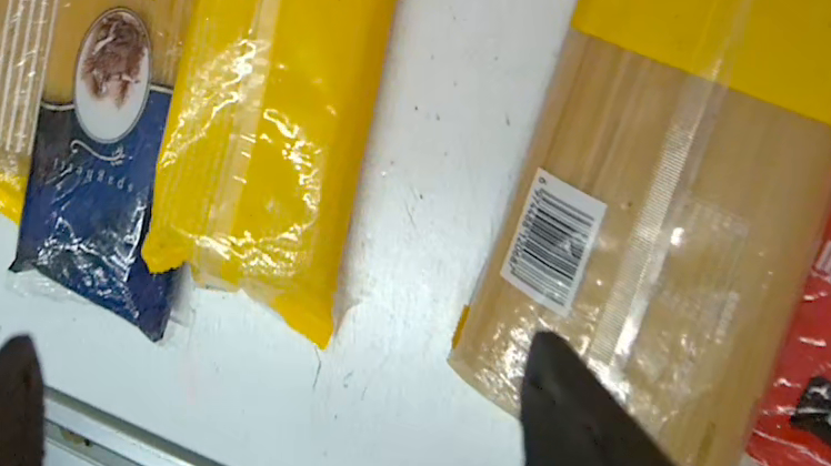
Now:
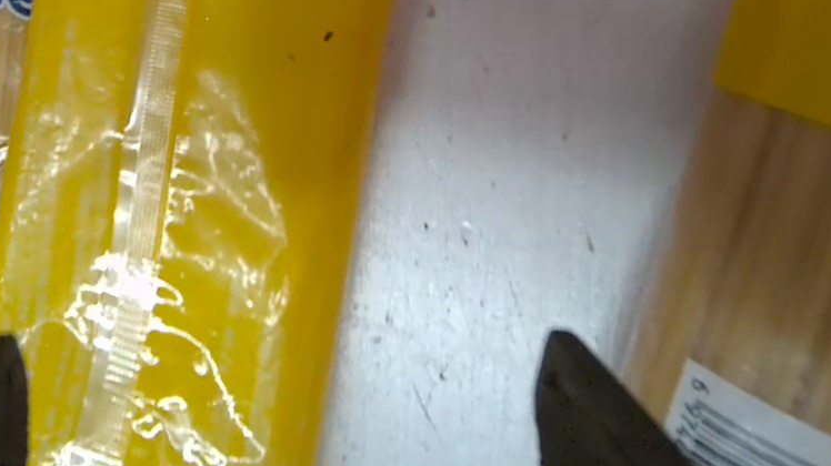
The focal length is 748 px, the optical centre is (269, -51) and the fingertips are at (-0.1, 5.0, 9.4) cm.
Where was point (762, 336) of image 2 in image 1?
[574, 152]
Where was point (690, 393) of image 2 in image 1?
[537, 184]
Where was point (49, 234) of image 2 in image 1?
[204, 94]
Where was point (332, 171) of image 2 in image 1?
[359, 66]
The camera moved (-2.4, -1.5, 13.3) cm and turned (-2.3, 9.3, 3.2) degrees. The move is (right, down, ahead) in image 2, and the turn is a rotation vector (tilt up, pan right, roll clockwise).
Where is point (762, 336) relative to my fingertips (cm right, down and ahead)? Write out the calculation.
In image 1: (574, 152)
Lens distortion: small
Without the rotation = (574, 152) rotated by (2.3, -9.3, -3.2) degrees = (447, 98)
Parallax in x = 447 - 762 = -315 px
Pixels from centre = 447 - 269 = 178 px
Depth = (focal length * move right - pixels from centre * move ahead) / parallax = (748 * (-2.4) - 178 * 13.3) / (-315) = (-1795.2 - 2367.4) / (-315) = -4162.6 / (-315) = 13.2 cm
Right of the camera ~ 8.8 cm
Down from the camera ~ 6.4 cm
Offset = (right, down, depth) - fingertips = (8.8, 6.4, 13.2) - (-0.1, 5.0, 9.4) = (8.9, 1.4, 3.8) cm
Between the fingers? no
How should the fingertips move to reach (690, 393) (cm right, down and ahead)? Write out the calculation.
In image 1: (537, 184)
Lens distortion: small
Without the rotation = (537, 184) rotated by (2.3, -9.3, -3.2) degrees = (415, 131)
Parallax in x = 415 - 690 = -275 px
Pixels from centre = 415 - 269 = 146 px
Depth = (focal length * move right - pixels from centre * move ahead) / parallax = (748 * (-2.4) - 146 * 13.3) / (-275) = (-1795.2 - 1941.8) / (-275) = -3737 / (-275) = 13.6 cm
Right of the camera ~ 7.7 cm
Down from the camera ~ 7.6 cm
Offset = (right, down, depth) - fingertips = (7.7, 7.6, 13.6) - (-0.1, 5.0, 9.4) = (7.8, 2.6, 4.2) cm
Between the fingers? no
